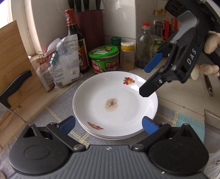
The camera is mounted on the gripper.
[request] Estimate, in the real 3D scene, the distance from the surface at (165, 45) to the mat seen at (55, 114). (Unit: cm) Reply in plain English.
[reply] ~31.0 cm
[request] What's the distance to the surface at (65, 82) from the camera position? (Unit: cm) Reply in plain English.
[reply] The camera is 31.7 cm from the surface at (65, 82).
[request] Depth reading at the mat seen at (55, 114)? (Unit: cm) Reply in plain English.
[reply] Looks like 24.4 cm.
[request] Depth check: which is nearer the camera, the surface at (192, 120) or the surface at (117, 32)? Reply in plain English.
[reply] The surface at (192, 120) is in front.
[request] Say which is more distant from the camera: the surface at (112, 45) or the surface at (165, 45). Reply in plain English.
[reply] The surface at (112, 45) lies farther out.
[request] Please compute the straight-line distance between the surface at (124, 78) and the surface at (192, 120). (Unit: cm) Reply in plain English.
[reply] That's roughly 21.9 cm.
[request] For this image, determine the depth of the surface at (124, 78). (Unit: cm) Reply in plain English.
[reply] Its depth is about 26.9 cm.
[request] what is distance of the surface at (34, 129) to the camera
(Unit: cm) Reply in plain English.
[reply] Approximately 7.2 cm.
